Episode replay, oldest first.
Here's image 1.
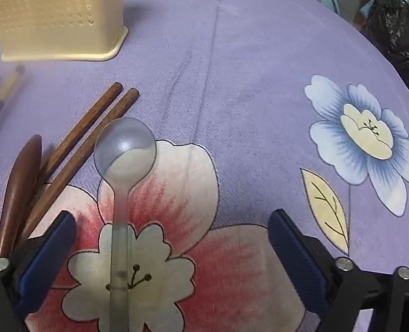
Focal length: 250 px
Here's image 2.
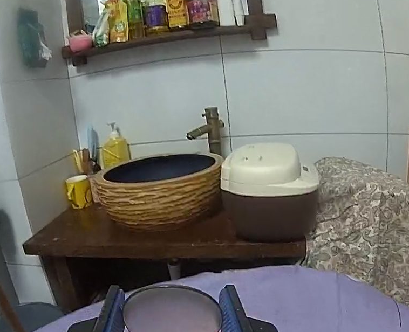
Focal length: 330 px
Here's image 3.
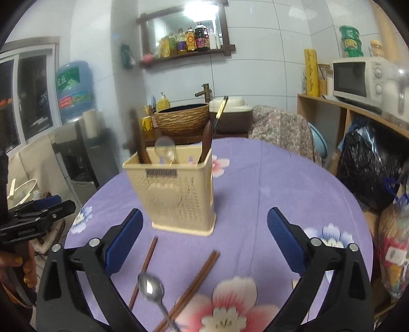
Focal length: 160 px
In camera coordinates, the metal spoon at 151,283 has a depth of 19 cm.
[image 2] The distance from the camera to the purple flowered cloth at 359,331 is 41 cm.
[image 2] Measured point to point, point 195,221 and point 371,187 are 46 cm apart.
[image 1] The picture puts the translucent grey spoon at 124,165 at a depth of 14 cm.
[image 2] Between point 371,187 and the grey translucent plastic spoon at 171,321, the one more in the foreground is the grey translucent plastic spoon at 171,321.
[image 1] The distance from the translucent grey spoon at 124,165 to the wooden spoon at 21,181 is 6 cm.
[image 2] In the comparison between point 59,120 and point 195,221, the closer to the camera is point 195,221.
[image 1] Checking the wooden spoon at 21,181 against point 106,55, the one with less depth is the wooden spoon at 21,181.
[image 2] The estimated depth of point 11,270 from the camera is 96 cm.
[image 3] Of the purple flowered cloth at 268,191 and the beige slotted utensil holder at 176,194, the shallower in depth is the beige slotted utensil holder.
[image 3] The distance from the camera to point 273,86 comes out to 104 cm.
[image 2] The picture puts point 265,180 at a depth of 69 cm.
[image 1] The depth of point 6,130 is 13 cm.
